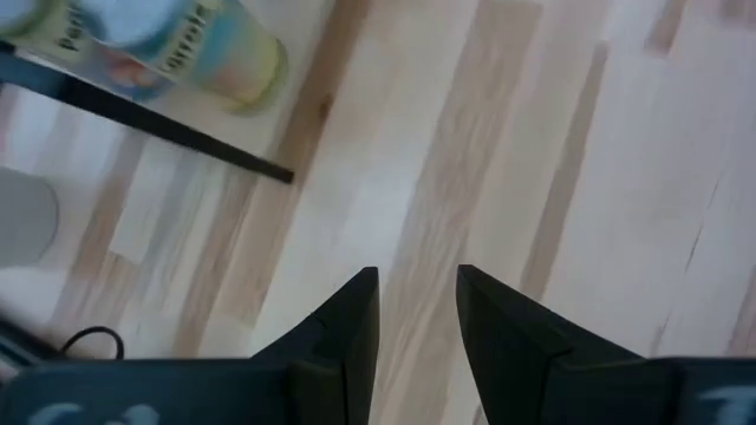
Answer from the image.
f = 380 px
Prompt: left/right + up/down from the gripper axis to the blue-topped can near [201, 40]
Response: Left by 4.2 in, up by 2.9 in.

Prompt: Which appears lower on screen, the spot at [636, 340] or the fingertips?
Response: The spot at [636, 340].

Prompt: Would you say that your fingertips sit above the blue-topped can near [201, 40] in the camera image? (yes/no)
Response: No.

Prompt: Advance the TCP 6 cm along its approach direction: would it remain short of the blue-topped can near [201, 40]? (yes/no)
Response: Yes.

